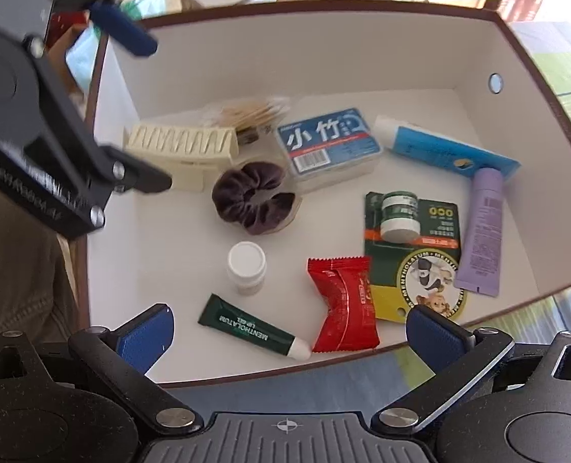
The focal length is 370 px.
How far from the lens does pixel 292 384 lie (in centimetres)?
25.9

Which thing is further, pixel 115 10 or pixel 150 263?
pixel 150 263

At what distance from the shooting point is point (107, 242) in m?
0.209

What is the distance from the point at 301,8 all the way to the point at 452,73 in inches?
7.34

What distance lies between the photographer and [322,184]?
30.6 cm

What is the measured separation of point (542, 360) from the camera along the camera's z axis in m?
0.069

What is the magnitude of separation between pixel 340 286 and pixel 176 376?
0.134m

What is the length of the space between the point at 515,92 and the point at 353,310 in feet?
0.785

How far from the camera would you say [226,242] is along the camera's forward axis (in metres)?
0.294

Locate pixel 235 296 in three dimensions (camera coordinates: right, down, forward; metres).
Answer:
(-0.037, 0.048, 0.278)

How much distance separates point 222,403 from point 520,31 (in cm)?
61.0

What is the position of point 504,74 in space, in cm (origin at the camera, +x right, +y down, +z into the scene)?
(20.2, -14.3, 28.6)

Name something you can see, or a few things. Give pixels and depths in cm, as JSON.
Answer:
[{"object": "purple tube", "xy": [484, 232], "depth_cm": 29.1}, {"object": "dark scrunchie", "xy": [248, 192], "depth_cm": 27.2}, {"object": "cream clip", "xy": [181, 148], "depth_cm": 27.6}, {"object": "white bottle", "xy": [246, 265], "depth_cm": 24.0}, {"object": "red packet", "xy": [344, 303], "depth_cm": 25.1}, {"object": "green lip tube", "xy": [247, 326], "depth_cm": 26.0}]

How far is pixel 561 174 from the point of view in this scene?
0.800 ft

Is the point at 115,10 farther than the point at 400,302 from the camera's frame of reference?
No

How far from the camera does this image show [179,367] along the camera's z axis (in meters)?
0.256

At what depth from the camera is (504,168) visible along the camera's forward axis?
0.984 feet

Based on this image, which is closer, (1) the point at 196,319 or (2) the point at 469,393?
(2) the point at 469,393
